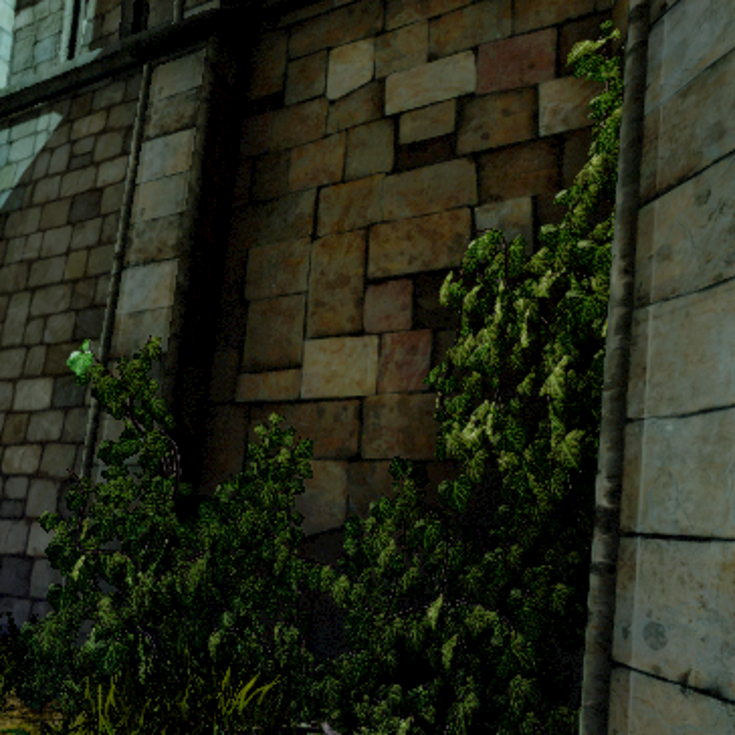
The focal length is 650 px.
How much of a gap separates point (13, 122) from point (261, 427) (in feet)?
18.4

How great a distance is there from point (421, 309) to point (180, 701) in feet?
9.05

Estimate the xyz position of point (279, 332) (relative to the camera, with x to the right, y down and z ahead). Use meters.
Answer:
(-0.67, -0.26, 4.86)

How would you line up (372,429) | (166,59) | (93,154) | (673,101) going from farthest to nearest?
(93,154), (166,59), (372,429), (673,101)

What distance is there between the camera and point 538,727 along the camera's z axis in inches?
123

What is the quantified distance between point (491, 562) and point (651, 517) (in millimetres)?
1515

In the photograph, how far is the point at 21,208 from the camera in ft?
21.9

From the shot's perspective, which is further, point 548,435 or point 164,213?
point 164,213

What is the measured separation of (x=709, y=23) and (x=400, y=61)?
3.19m

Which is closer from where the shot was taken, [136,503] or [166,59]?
[136,503]

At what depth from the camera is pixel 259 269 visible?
16.8 ft

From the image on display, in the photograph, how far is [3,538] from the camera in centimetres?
539

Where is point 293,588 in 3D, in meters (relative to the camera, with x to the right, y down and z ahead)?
(-0.44, 1.30, 3.73)

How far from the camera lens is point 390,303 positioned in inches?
179

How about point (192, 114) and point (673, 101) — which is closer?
point (673, 101)

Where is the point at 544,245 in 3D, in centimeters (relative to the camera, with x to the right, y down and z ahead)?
(111, -77, 420)

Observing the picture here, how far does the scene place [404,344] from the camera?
439 cm

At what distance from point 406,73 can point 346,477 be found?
315cm

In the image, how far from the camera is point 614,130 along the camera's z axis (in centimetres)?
397

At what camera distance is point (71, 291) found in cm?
596

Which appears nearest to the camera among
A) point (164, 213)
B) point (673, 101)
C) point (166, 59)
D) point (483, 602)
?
point (673, 101)

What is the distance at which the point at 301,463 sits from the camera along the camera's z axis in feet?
12.8

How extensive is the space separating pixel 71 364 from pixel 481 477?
8.89 feet
